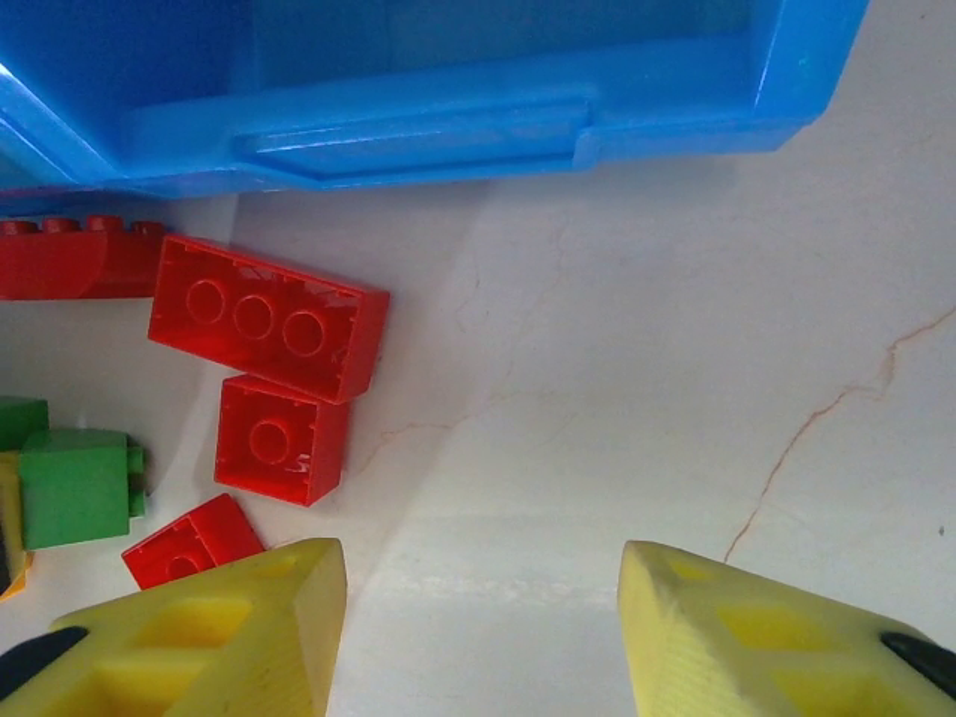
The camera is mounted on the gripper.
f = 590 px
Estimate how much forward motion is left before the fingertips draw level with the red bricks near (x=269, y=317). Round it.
That'd be 8 cm.
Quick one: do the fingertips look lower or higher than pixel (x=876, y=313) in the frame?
In the frame, the fingertips appear lower than pixel (x=876, y=313).
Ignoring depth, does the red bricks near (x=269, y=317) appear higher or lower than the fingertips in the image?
The red bricks near (x=269, y=317) is higher in the image.
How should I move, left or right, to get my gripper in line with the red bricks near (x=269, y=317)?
Left.
